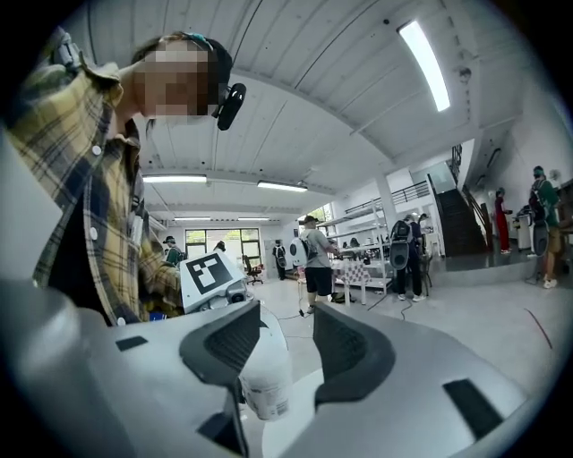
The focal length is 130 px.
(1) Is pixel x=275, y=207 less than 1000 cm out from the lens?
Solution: Yes.
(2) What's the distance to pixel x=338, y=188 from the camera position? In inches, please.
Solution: The depth is 149.1 in.
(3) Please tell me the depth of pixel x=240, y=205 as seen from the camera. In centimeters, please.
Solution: 439.3 cm or so.
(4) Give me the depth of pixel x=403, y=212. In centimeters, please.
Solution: That's 563.0 cm.
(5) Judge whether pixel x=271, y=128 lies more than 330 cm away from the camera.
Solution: No.
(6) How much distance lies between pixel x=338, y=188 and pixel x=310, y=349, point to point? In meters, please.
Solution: Just about 3.914 m.
